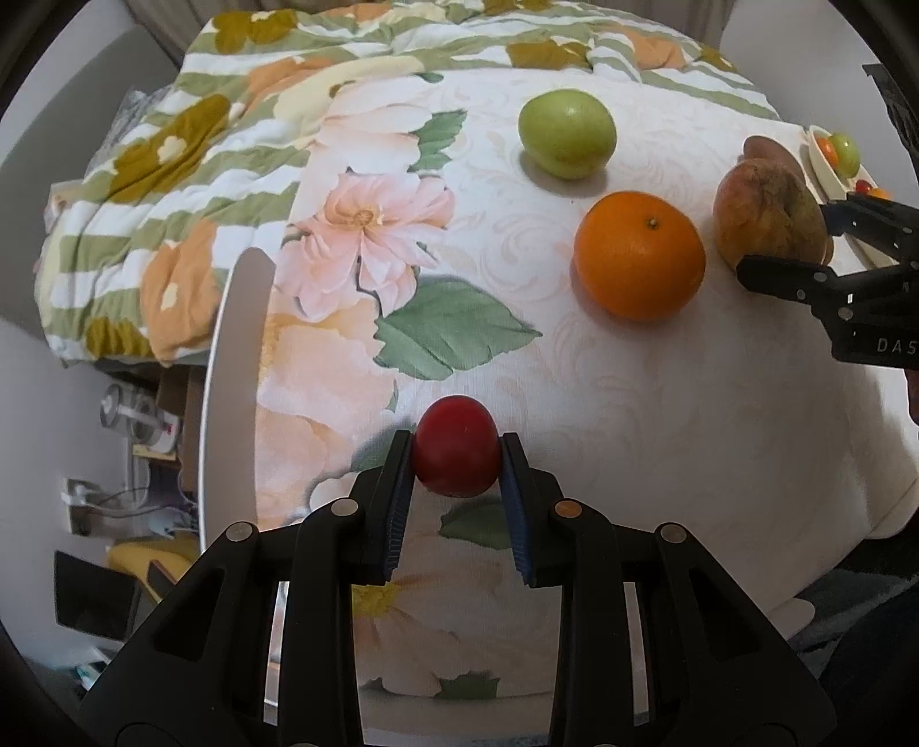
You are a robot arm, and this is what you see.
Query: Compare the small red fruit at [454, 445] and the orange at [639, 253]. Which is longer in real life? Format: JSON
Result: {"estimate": "orange"}
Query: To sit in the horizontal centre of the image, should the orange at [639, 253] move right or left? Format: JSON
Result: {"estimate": "left"}
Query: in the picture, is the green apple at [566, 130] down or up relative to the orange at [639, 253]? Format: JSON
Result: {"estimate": "up"}
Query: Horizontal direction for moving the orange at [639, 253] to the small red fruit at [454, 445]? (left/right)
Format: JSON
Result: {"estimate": "left"}
